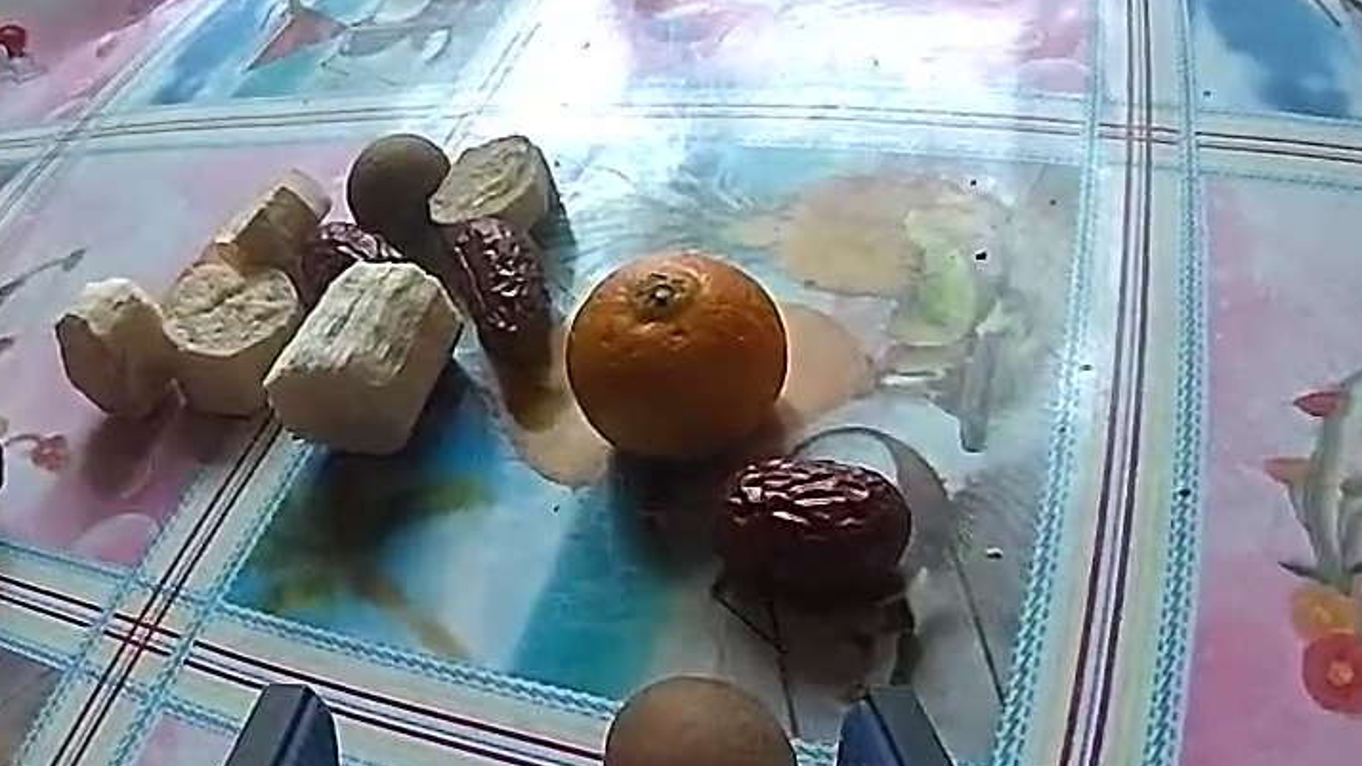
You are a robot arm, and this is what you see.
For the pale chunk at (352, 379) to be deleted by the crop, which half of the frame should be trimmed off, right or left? Left
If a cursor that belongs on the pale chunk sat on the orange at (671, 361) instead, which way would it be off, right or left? Right
